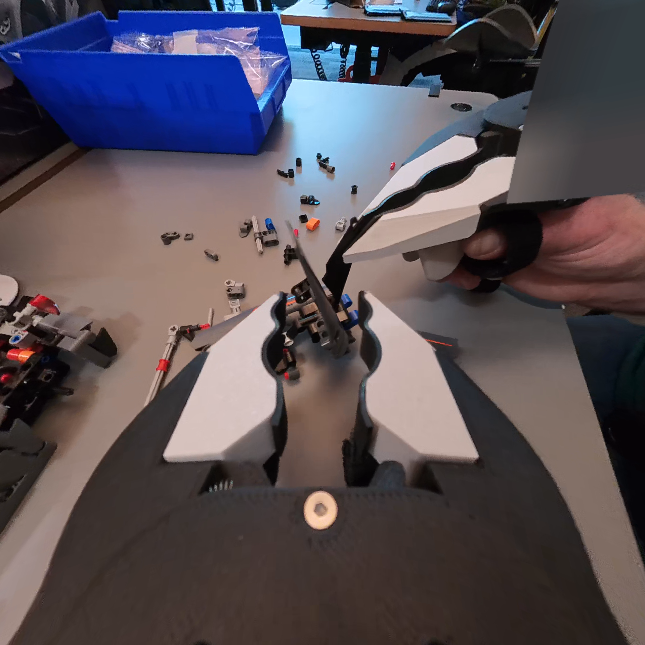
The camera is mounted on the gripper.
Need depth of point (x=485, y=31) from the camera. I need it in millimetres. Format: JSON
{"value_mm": 351}
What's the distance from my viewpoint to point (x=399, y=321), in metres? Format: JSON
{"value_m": 0.108}
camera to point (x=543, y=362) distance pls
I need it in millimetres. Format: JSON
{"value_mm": 201}
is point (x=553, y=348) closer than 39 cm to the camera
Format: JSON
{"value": true}
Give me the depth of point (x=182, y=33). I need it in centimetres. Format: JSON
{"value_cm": 40.7}
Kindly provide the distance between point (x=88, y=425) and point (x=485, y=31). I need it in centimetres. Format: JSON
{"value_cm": 60.3}
